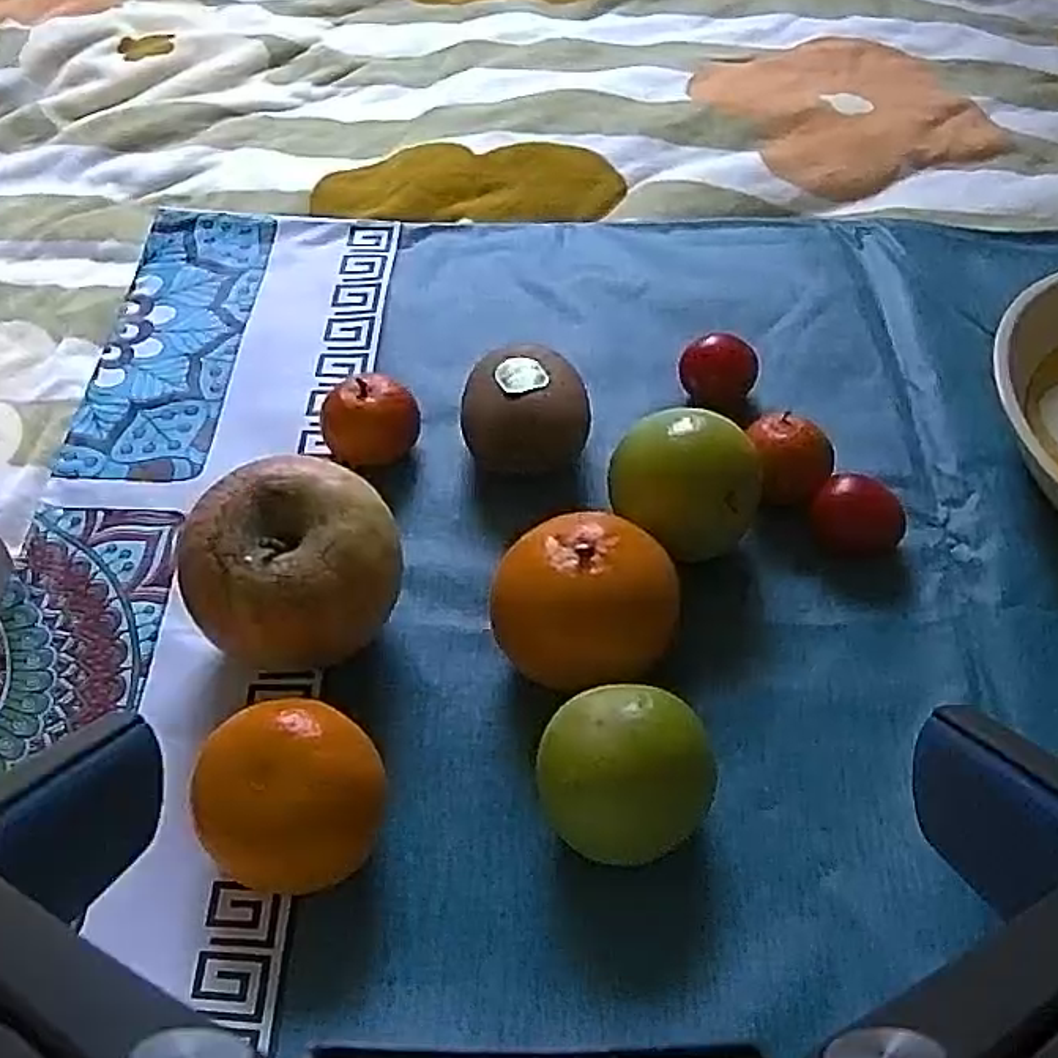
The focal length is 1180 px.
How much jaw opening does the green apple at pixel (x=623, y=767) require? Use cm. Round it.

5 cm

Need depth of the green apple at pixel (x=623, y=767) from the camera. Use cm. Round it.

32 cm

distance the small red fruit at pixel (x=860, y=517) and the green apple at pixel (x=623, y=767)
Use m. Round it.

0.15 m

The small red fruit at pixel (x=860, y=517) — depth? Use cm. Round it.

42 cm

